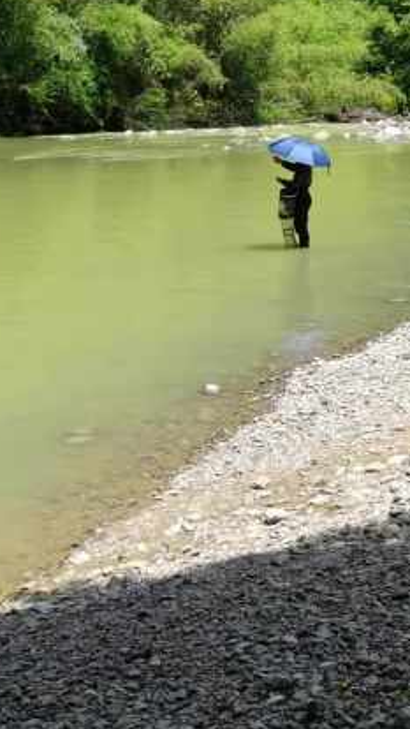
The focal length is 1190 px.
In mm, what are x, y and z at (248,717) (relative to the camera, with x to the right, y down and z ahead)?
(167, 1332, 4567)

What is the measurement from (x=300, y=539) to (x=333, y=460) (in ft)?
6.20

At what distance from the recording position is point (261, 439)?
10.1 metres

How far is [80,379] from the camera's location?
506 inches

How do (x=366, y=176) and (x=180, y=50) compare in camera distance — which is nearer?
(x=366, y=176)

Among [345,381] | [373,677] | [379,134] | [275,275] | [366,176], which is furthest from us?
[379,134]

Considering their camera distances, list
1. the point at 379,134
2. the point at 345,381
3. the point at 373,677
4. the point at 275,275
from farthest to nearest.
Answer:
the point at 379,134 → the point at 275,275 → the point at 345,381 → the point at 373,677

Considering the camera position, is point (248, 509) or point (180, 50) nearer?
point (248, 509)

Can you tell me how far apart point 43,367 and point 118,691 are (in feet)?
28.4

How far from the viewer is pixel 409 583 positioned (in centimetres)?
597

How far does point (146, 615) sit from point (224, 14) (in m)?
61.0

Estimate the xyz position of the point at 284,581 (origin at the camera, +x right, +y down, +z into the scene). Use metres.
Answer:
(0.42, 1.15, 6.35)

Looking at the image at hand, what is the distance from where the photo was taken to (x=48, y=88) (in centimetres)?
5719

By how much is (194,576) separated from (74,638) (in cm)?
116

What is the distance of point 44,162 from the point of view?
4038 cm

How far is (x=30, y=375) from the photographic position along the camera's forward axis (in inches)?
516

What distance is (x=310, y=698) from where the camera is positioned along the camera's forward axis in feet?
15.4

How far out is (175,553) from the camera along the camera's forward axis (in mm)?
7673

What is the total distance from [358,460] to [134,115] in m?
53.5

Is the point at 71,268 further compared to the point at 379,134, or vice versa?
the point at 379,134

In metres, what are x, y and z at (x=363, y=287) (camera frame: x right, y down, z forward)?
(2.32, -1.12, 17.40)

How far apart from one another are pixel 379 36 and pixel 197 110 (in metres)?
17.2

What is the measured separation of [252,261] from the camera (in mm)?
19684
